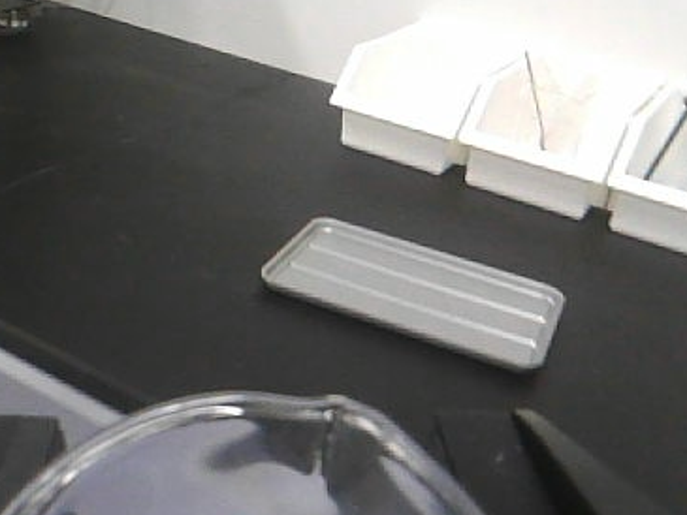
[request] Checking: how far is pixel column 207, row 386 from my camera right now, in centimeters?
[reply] Roughly 64.4 centimeters from the viewpoint.
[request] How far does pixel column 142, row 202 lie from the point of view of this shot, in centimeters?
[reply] Maybe 88.9 centimeters.
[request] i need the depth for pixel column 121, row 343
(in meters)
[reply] Approximately 0.675 meters.
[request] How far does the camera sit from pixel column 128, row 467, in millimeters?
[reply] Pixel column 128, row 467 sits about 101 millimeters away.
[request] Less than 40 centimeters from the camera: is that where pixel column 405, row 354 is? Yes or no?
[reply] no
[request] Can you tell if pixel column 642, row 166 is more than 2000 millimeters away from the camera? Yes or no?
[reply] no
